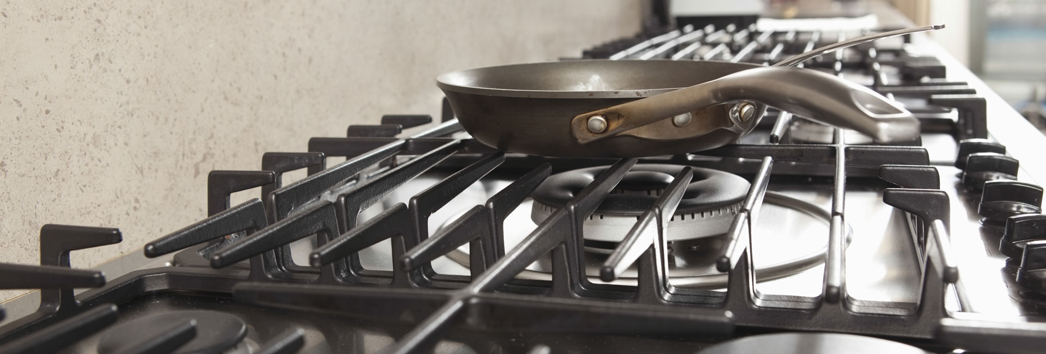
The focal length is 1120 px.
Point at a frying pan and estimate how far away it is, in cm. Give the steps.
Pixel: (658, 105)
Opposite edges: (453, 105), (905, 110)
Apparent size = √((905 - 453)² + (110 - 105)²) = 452 px
Physical size ≈ 29.4 cm
Distance = focal length × physical size / apparent size = 1120 × 29.4 / 452 = 72.8 cm
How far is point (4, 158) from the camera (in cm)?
76.0
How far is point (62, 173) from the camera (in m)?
0.805
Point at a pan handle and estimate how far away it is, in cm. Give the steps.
Pixel: (768, 92)
Opposite edges: (573, 120), (906, 111)
Apparent size = √((906 - 573)² + (120 - 111)²) = 333 px
Physical size ≈ 18.2 cm
Distance = focal length × physical size / apparent size = 1120 × 18.2 / 333 = 61.2 cm
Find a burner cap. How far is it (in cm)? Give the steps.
Pixel: (639, 197)
Opposite edges: (535, 200), (742, 200)
Apparent size = 742 - 535 = 207 px
Physical size ≈ 14.4 cm
Distance = focal length × physical size / apparent size = 1120 × 14.4 / 207 = 77.9 cm
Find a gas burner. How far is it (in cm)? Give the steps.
Pixel: (697, 256)
Opposite edges: (449, 252), (847, 243)
Apparent size = √((847 - 449)² + (252 - 243)²) = 398 px
Physical size ≈ 27.3 cm
Distance = focal length × physical size / apparent size = 1120 × 27.3 / 398 = 76.8 cm
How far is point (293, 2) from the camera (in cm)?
106.8
